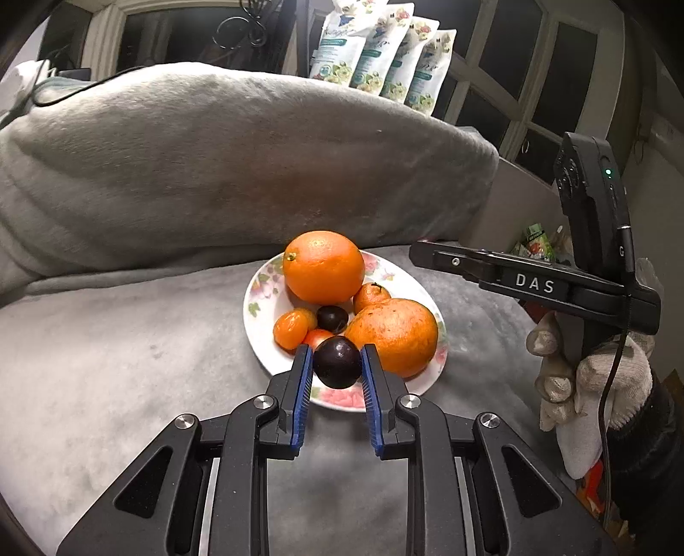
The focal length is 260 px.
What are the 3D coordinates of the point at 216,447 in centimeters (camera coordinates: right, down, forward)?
(-3.6, 4.9, 6.1)

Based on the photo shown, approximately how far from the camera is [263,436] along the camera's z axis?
0.065 m

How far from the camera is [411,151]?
27.7 cm

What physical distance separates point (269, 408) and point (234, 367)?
12.9cm

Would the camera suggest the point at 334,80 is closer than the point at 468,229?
Yes

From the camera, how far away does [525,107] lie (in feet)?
3.814

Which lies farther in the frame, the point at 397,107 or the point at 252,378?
the point at 397,107

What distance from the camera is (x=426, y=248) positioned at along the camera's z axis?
17.6 centimetres

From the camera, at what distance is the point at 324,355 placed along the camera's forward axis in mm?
117

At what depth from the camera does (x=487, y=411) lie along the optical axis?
0.197 metres

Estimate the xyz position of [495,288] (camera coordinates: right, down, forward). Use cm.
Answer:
(8.2, 0.2, 11.8)

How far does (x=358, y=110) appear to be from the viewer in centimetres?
21.6

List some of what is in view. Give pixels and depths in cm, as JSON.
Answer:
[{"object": "tall grey cushion", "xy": [235, 163], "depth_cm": 19.1}, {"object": "dark plum", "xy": [338, 362], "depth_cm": 11.4}, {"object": "floral plate", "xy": [257, 300], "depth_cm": 20.8}, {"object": "grey blanket-covered seat", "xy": [128, 364], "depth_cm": 15.4}]

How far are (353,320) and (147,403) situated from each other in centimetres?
16.9

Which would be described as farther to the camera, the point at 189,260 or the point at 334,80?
the point at 334,80

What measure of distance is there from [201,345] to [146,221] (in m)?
0.119

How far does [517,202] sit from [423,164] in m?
0.375

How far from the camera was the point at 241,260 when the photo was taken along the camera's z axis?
27.6cm
